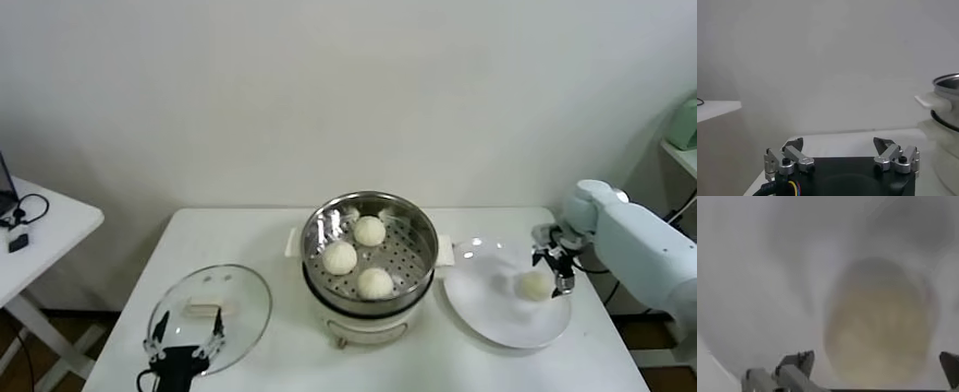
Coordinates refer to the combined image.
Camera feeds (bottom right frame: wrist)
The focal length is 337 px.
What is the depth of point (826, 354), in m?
0.26
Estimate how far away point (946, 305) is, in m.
0.26
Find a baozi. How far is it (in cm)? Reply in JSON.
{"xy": [878, 334], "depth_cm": 26.2}
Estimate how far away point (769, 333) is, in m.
0.26
